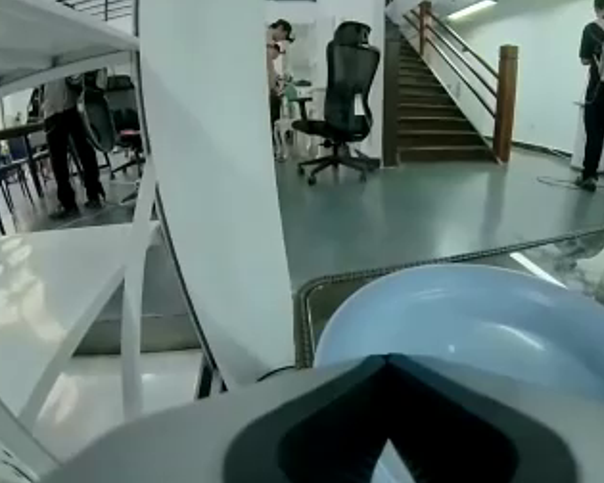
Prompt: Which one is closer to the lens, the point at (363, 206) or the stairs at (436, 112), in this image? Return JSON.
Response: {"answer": "point at (363, 206)"}

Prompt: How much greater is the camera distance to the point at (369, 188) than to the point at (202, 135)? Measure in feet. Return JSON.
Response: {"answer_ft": 4.8}

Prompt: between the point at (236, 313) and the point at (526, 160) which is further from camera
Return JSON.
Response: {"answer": "point at (526, 160)"}

